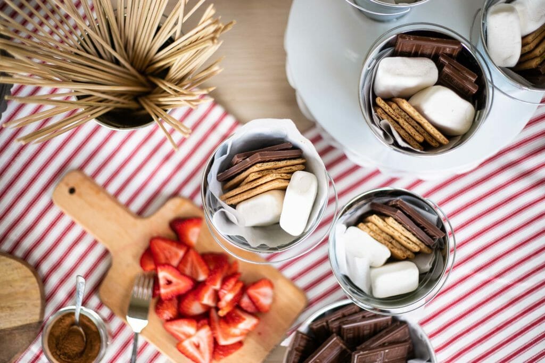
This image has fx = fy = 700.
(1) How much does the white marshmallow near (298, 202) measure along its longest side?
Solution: 50 mm
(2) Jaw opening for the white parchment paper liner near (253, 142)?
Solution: 99 mm
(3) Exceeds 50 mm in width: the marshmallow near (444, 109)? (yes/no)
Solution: no
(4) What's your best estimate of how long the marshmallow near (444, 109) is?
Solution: 49 mm
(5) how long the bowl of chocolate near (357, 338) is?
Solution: 118 mm
